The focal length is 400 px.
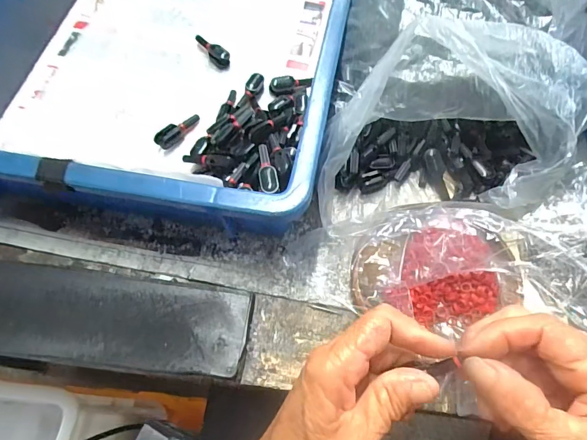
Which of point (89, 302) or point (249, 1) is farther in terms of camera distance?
point (249, 1)

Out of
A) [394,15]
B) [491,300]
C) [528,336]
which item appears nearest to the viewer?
[528,336]

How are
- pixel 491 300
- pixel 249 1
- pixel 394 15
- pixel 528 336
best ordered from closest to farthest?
1. pixel 528 336
2. pixel 491 300
3. pixel 394 15
4. pixel 249 1

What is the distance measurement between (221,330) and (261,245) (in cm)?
7.0

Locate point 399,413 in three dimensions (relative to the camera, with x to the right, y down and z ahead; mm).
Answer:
(52, 95, 193)

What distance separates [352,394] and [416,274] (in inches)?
4.17

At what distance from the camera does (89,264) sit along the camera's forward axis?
1.006 ft

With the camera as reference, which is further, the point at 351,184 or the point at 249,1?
the point at 249,1

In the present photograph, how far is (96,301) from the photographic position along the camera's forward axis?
28.5 centimetres

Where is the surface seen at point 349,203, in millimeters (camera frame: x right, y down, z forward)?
(45, -13, 320)

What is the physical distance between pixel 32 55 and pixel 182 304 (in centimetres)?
27.3

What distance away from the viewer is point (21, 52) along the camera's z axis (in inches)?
14.34

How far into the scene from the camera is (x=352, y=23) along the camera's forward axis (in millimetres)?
315

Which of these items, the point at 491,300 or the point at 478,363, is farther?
the point at 491,300

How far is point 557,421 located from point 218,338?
19.3 cm

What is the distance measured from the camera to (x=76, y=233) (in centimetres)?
32.2

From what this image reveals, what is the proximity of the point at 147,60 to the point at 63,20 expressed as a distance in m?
0.098

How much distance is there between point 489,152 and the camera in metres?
0.306

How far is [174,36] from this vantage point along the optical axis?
39.6cm

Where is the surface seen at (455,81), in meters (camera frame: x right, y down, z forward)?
(0.112, -0.095, 0.270)

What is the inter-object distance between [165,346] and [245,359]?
0.052 meters

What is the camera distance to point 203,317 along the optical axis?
0.904ft

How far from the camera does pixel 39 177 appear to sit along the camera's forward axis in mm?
252
